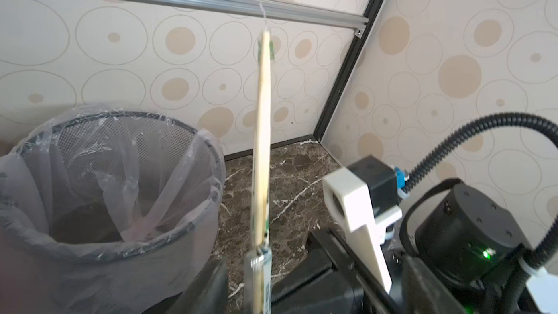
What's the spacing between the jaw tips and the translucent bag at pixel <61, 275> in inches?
11.8 in
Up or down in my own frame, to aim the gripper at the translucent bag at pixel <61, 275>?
down
